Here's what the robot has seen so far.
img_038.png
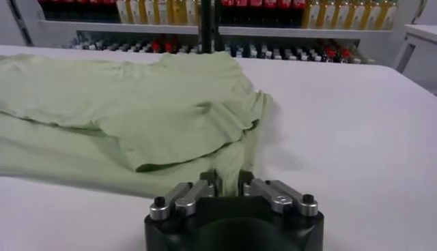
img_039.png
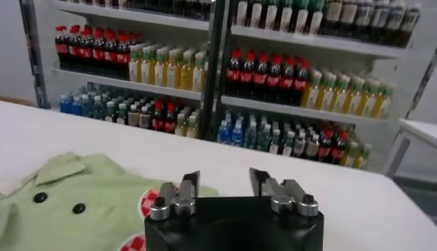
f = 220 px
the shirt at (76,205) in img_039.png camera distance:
29.3 centimeters.
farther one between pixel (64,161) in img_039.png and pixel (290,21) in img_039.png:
Pixel (290,21) in img_039.png.
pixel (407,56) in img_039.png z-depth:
107.9 centimeters.
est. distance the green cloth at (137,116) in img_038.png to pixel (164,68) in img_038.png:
19.1 centimeters.
